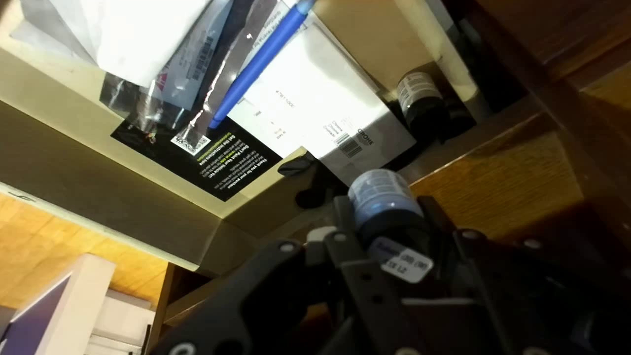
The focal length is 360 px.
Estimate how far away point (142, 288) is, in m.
2.59
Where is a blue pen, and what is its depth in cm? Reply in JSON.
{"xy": [260, 64], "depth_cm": 27.2}
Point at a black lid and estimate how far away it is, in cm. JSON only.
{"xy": [392, 224], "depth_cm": 13.9}
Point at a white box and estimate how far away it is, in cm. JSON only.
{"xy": [316, 99], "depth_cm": 30.2}
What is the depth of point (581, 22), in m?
0.18
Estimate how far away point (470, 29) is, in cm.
25.6
